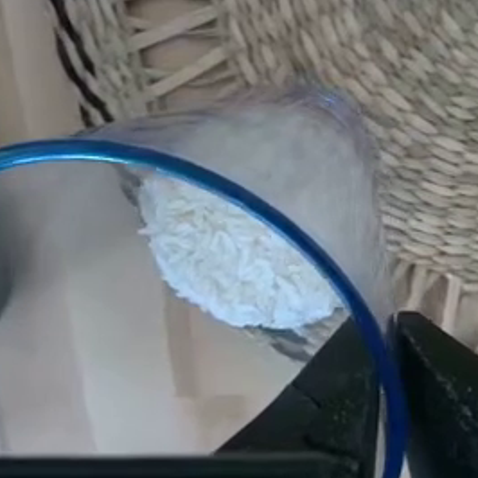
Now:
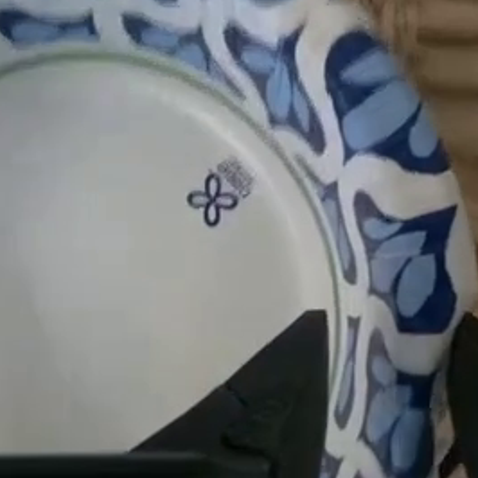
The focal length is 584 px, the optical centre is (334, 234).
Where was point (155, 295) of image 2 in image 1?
out of view
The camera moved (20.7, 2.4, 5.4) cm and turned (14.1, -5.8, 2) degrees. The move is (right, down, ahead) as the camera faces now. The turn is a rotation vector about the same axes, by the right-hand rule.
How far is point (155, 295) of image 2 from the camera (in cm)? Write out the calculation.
In image 1: out of view, so can't triangulate
Estimated depth ≈ 15.1 cm
